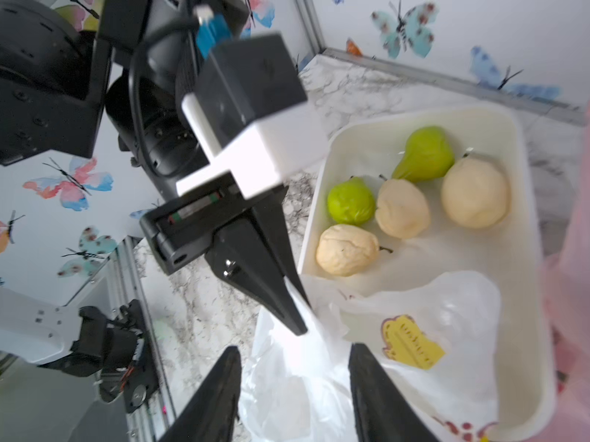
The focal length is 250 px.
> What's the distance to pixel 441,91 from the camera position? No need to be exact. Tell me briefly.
Depth: 18 inches.
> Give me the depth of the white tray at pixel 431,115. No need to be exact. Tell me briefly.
About 14 inches from the camera.
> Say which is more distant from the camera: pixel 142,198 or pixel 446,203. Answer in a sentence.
Pixel 142,198 sits farther back.
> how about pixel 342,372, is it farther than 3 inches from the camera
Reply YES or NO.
YES
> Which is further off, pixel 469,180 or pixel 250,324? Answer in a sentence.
Pixel 250,324 is deeper.
